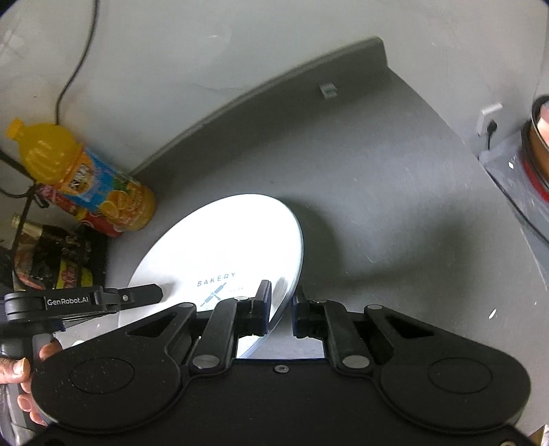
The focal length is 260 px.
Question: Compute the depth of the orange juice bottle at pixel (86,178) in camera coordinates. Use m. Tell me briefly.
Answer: Roughly 0.267 meters from the viewpoint.

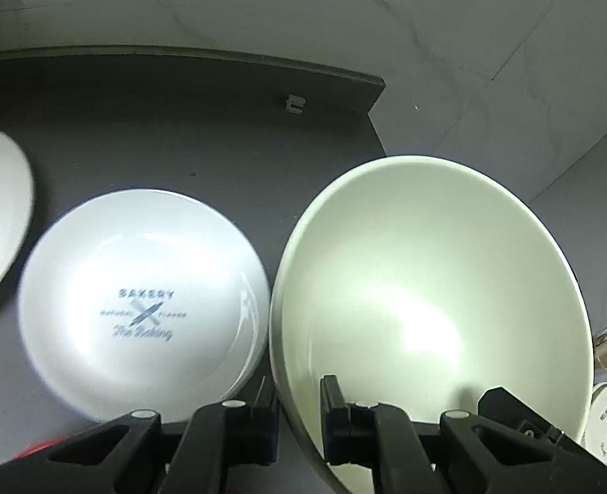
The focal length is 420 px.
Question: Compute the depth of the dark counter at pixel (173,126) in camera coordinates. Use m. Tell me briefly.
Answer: Roughly 0.375 meters from the viewpoint.

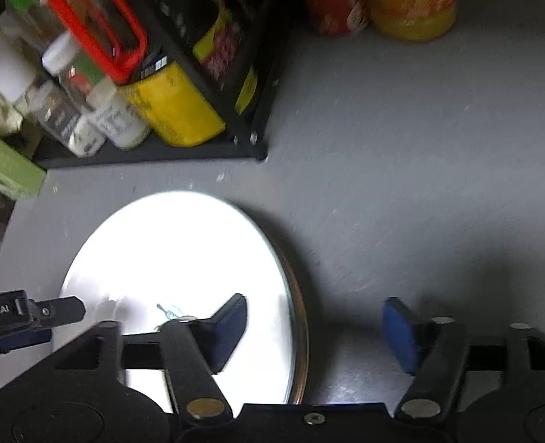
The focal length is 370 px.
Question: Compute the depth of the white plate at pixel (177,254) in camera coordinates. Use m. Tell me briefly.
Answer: Roughly 0.220 meters from the viewpoint.

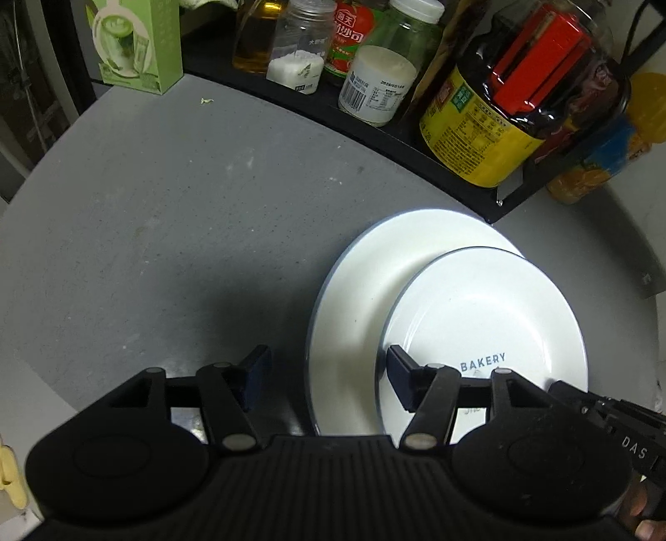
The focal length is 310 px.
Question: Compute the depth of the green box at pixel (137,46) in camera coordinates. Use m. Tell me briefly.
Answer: Roughly 0.164 meters from the viewpoint.

